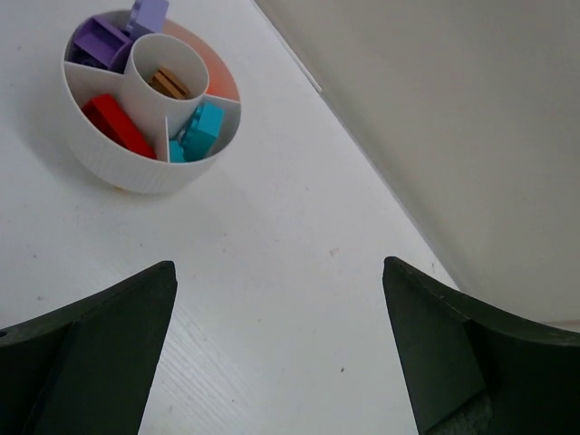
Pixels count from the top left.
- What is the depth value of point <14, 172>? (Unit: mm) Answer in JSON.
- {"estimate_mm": 303}
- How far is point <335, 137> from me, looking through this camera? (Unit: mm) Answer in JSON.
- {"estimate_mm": 559}
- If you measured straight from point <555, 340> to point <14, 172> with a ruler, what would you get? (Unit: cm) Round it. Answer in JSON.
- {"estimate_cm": 38}
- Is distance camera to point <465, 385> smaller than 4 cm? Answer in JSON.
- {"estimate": false}
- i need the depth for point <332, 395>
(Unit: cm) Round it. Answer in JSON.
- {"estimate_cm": 42}
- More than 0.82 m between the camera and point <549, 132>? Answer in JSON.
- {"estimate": false}
